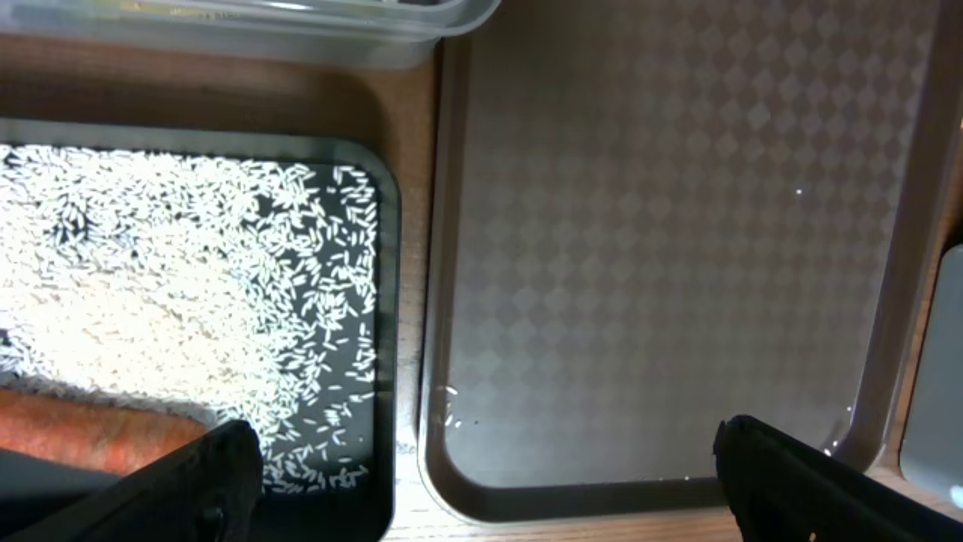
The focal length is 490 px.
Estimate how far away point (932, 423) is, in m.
0.320
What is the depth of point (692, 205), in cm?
26.9
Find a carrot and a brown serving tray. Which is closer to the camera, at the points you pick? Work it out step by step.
Carrot: at (92, 437), depth ≈ 20.6 cm
Brown serving tray: at (697, 145), depth ≈ 26.4 cm
Compare the depths: 20.6 < 26.4
Closer: carrot
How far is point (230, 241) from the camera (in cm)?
22.1
